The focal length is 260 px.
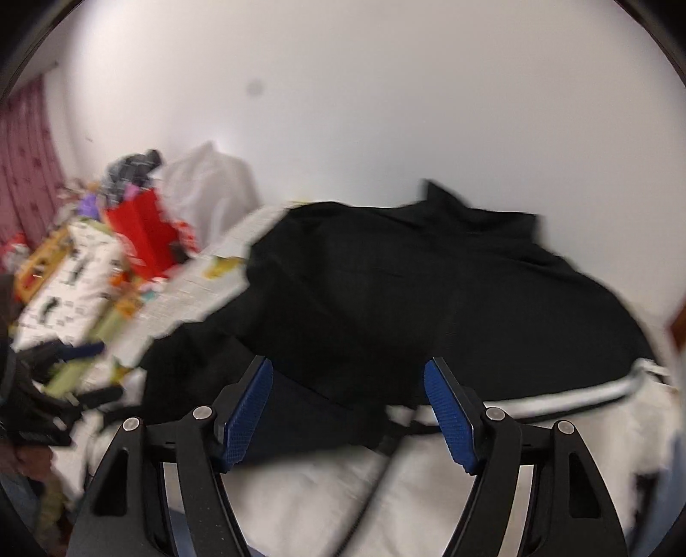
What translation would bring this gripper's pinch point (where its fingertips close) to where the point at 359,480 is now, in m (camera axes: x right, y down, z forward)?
(0.008, 0.107, 0.032)

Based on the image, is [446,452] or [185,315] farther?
[185,315]

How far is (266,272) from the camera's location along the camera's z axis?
0.325 metres

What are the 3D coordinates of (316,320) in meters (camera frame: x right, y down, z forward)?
(-0.033, 0.032, 0.279)

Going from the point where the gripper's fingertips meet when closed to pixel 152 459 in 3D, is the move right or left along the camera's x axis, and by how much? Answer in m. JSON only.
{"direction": "left", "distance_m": 0.059}

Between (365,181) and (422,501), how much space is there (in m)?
0.439

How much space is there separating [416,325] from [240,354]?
0.182 m

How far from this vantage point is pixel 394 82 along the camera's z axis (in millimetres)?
291

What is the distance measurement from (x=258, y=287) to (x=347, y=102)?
0.312 m

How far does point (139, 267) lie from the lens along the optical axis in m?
0.568

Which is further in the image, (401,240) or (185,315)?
(401,240)

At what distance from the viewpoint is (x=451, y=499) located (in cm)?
14.0

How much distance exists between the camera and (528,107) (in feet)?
0.743

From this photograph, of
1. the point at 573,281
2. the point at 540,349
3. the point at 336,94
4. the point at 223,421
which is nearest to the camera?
the point at 223,421

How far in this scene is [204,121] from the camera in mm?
463

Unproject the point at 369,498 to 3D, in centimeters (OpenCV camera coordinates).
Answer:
(1.6, 15.2, 14.8)

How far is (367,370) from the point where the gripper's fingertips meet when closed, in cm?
11.4

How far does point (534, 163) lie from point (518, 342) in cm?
24.9

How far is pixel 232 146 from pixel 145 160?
0.301 meters

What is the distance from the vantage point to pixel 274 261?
34.7 centimetres

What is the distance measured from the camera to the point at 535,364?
220mm

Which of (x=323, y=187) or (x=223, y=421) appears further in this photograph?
(x=323, y=187)

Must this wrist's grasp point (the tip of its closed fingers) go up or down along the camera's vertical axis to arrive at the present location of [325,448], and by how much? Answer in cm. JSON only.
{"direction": "down", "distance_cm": 6.8}

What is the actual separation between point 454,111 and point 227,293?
15.94 inches

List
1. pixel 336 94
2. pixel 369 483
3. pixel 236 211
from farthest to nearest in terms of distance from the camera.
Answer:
pixel 236 211 > pixel 336 94 > pixel 369 483

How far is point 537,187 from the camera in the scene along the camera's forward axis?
0.291 meters

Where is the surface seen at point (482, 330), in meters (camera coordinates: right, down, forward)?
(0.147, 0.045, 0.260)
